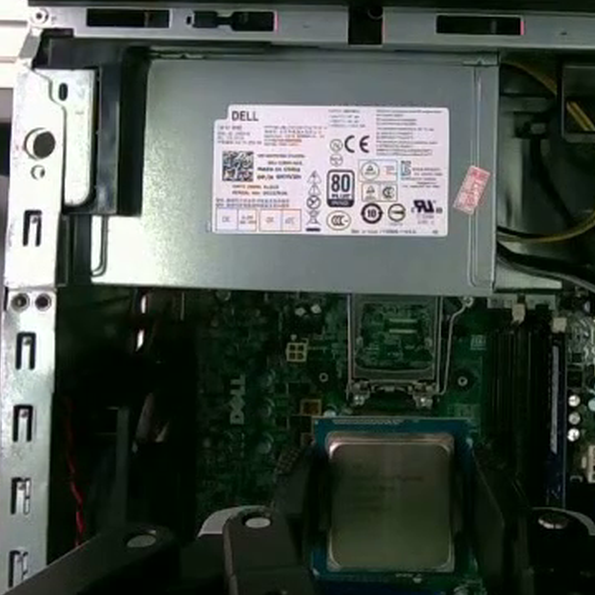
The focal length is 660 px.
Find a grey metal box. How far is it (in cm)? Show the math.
Pixel: (164, 247)
Edge pixels: (144, 165), (466, 175)
Size in pixels = √((466 - 144)² + (175 - 165)²) = 322 px
True size ≈ 10.6 cm
Distance = focal length · true size / size in pixels = 660 · 10.6 / 322 = 21.7 cm
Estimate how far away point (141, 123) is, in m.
0.218
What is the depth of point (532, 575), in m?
0.095
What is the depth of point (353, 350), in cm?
35.1
